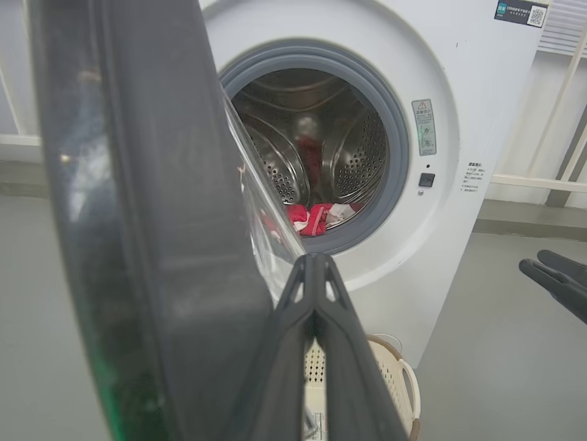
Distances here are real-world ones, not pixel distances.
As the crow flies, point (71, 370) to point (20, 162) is 43 inches.
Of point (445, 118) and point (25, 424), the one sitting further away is point (25, 424).
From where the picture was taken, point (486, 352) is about 27 inches away.
